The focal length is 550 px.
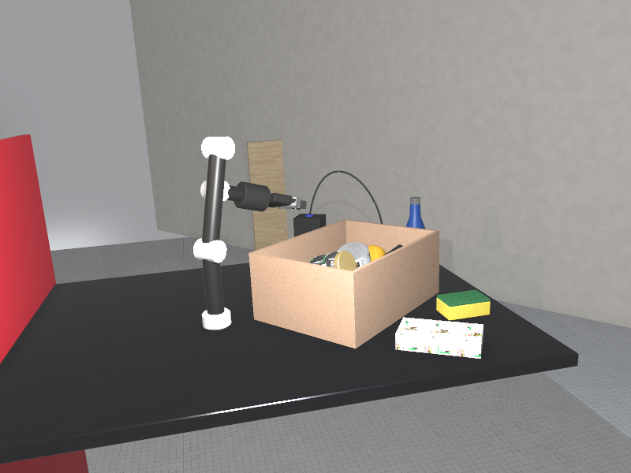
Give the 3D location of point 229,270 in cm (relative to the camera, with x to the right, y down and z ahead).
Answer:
(-27.3, 10.9, 175.6)

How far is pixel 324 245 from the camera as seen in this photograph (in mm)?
1544

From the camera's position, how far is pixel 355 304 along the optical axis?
1.161 meters

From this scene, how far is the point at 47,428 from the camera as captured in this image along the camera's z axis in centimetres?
94.5

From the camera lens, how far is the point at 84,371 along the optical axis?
3.736 ft

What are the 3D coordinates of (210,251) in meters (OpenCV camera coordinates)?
(-0.239, 0.035, 1.258)

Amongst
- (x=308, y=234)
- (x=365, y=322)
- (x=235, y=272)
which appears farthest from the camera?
(x=235, y=272)

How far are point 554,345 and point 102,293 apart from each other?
120.0 cm

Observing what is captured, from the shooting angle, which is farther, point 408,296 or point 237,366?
point 408,296

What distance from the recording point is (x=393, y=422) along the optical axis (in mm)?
2394

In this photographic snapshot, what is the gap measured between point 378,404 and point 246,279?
3.902 ft

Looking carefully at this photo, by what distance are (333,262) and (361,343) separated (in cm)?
20.0

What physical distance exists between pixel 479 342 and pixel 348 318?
269 mm

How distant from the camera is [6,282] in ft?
4.210

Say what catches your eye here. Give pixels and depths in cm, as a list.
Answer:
- sponge (463,304): 129.8 cm
- box (440,337): 113.1 cm

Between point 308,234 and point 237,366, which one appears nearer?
point 237,366

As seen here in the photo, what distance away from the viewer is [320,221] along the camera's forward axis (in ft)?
5.740

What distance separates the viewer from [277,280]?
1.283 meters
